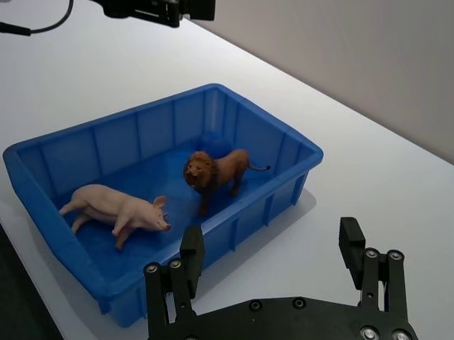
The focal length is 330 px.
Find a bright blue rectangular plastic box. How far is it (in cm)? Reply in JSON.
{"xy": [272, 131], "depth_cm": 37.7}
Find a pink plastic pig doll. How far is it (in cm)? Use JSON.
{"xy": [118, 211], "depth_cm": 29.0}
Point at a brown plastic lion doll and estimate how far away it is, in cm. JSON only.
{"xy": [214, 174], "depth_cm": 31.8}
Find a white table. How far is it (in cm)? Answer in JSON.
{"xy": [396, 173], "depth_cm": 45.2}
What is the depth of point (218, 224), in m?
0.249
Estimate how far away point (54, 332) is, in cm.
23.9
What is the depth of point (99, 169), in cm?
34.6
